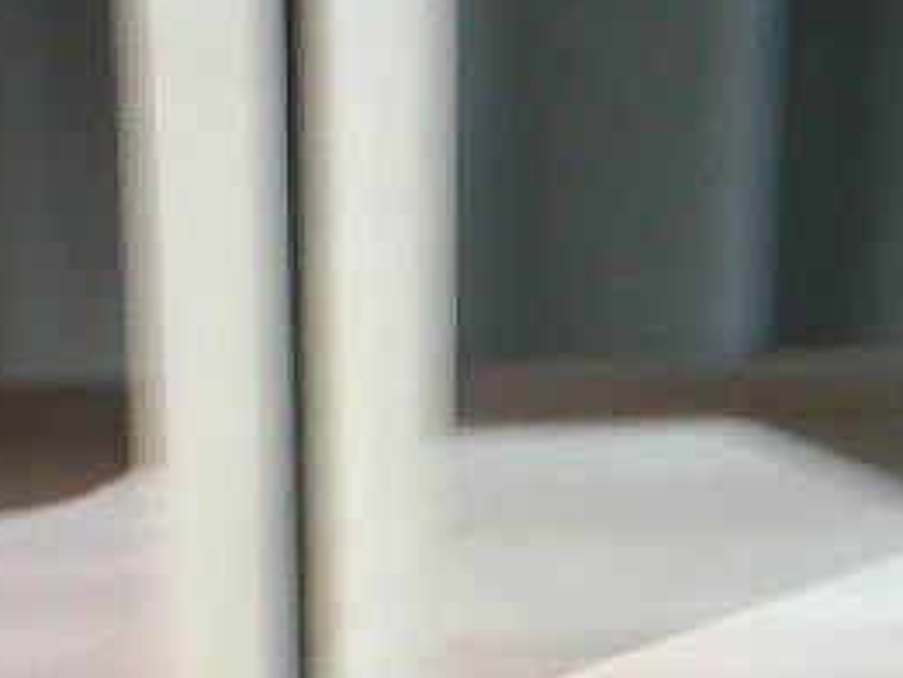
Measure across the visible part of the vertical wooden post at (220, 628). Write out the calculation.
Real size ≈ 2.1 cm
Endpoints: (162, 631), (297, 626)
Size in the image = √((297 − 162)² + (631 − 626)²) = 135 px
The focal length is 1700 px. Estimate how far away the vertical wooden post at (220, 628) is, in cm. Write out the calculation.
Distance from the camera = focal length × real size / size in the image = 1700 × 2.1 / 135 = 26.4 cm
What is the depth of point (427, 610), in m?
0.266
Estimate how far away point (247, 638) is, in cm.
25.8
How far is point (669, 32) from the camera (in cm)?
61.4
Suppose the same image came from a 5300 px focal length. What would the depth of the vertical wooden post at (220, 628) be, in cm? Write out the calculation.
Distance from the camera = focal length × real size / size in the image = 5300 × 2.1 / 135 = 82.4 cm
